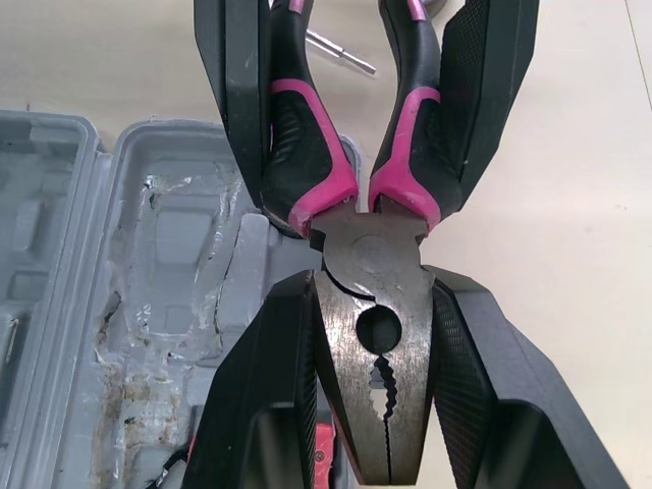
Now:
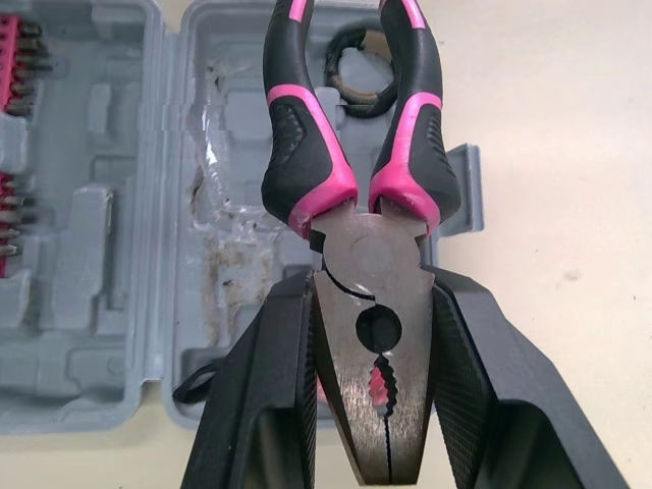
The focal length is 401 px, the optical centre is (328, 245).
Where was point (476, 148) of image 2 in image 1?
hidden
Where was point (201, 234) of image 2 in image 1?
[102, 370]
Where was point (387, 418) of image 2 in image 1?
moved
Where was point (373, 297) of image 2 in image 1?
moved
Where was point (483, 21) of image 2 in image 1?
hidden
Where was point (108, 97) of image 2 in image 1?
[38, 212]
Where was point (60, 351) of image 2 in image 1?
out of view
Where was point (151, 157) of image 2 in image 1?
[61, 284]
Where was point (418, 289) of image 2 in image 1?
on the gripper
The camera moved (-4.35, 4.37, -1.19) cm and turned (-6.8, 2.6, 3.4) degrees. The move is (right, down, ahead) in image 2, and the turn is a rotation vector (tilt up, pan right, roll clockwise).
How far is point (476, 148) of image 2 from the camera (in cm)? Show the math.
Match in image 1: hidden, so can't triangulate
Depth by eye ≈ 17.6 cm
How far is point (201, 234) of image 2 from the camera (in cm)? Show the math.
Match in image 1: (102, 370)
Lens distortion: small
With the camera's turn undone = (102, 370) rotated by (6.8, -2.6, -3.4) degrees = (91, 335)
Shift in x = 91 − 201 = -110 px
Pixels from centre = 91 − 328 = -237 px
Depth = (focal length × move right − pixels from centre × move ahead) ÷ shift = (401 × (-4.35) − (-237) × (-1.19)) ÷ (-110) = (-1744.35 − 282.03) ÷ (-110) = -2026.38 ÷ (-110) = 18.4 cm
